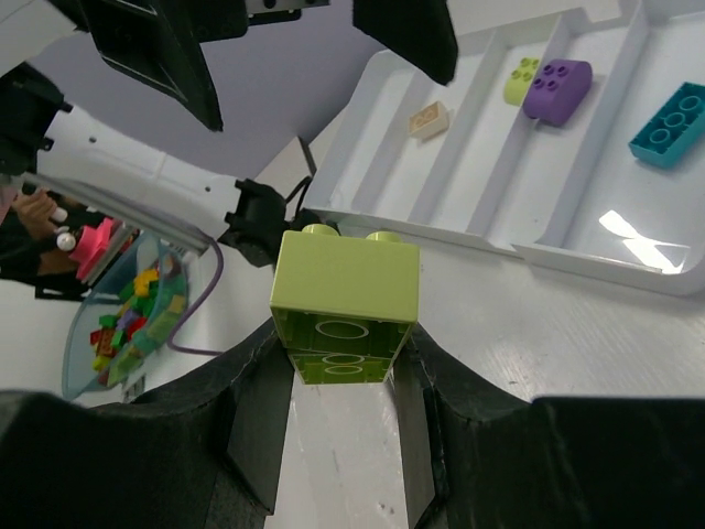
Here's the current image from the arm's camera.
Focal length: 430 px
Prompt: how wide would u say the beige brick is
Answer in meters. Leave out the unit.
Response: 0.055

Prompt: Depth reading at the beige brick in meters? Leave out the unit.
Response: 0.541

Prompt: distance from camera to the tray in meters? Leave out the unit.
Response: 0.322

